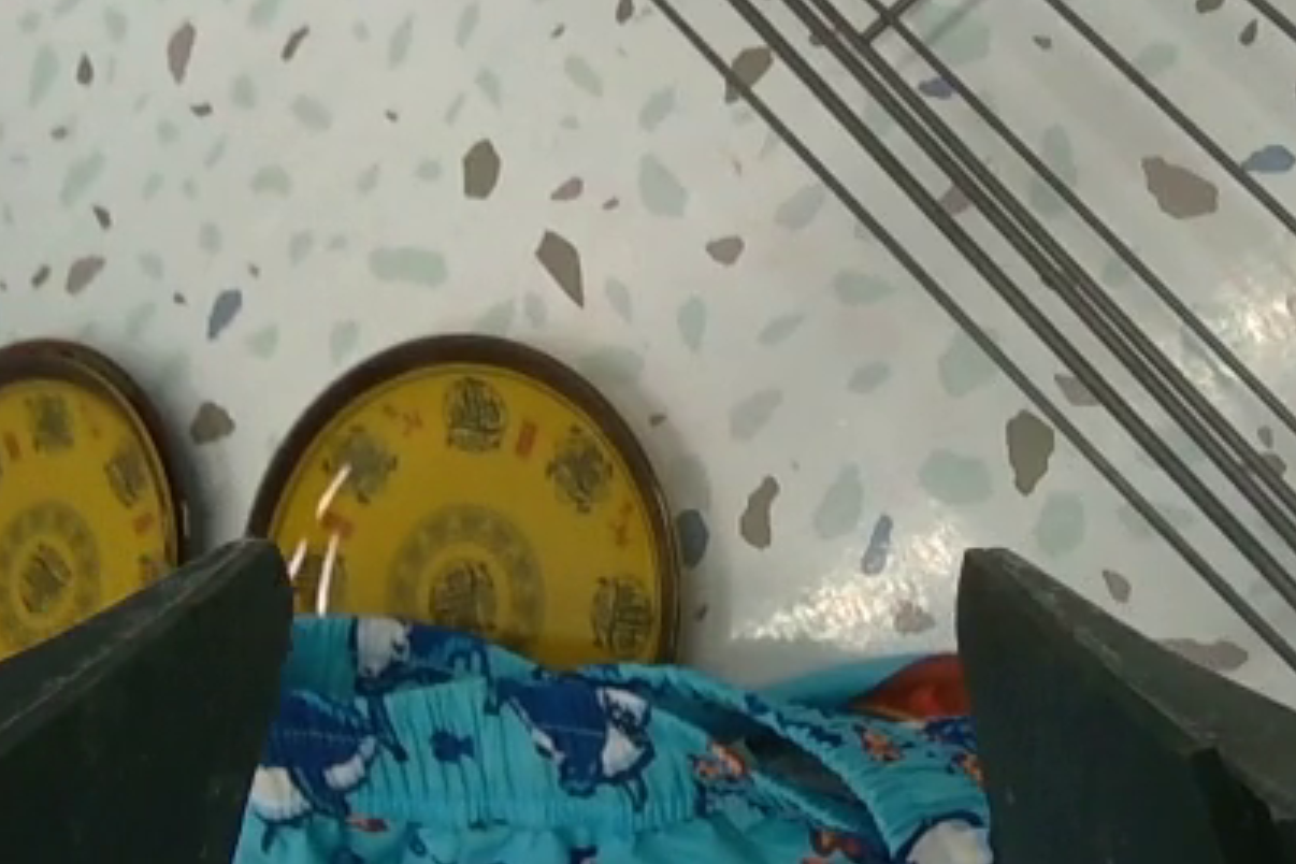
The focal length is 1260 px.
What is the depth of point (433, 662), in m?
0.36
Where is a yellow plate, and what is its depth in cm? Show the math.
Position in the image: (498, 507)
Endpoints: (453, 627), (515, 347)
Apparent size = sqrt((515 - 453)^2 + (627 - 347)^2) = 287 px
Actual size: about 8.6 cm
Distance from the camera = focal length * actual size / apparent size = 1260 * 8.6 / 287 = 37.8 cm
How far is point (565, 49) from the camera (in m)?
0.39
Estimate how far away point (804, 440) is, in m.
0.34
